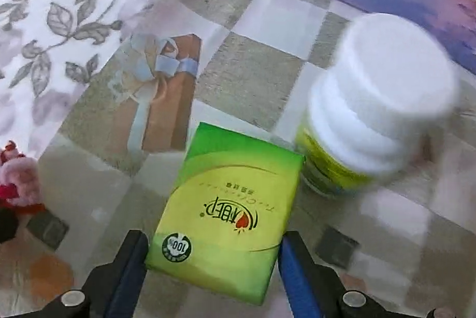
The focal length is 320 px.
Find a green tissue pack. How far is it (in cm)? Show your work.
Position in the image: (225, 217)
Endpoints: (202, 287), (250, 137)
Apparent span = sqrt((250 - 202)^2 + (287 - 137)^2) = 157 px
Actual span ≈ 5.8 cm
Depth = focal length * actual span / apparent span = 320 * 5.8 / 157 = 11.8 cm
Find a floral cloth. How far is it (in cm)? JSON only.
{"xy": [9, 60], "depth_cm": 24.2}
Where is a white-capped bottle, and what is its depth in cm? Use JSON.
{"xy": [391, 81], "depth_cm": 9.5}
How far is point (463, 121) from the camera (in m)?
0.197
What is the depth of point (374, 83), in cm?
9.5
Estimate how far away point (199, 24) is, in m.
0.231
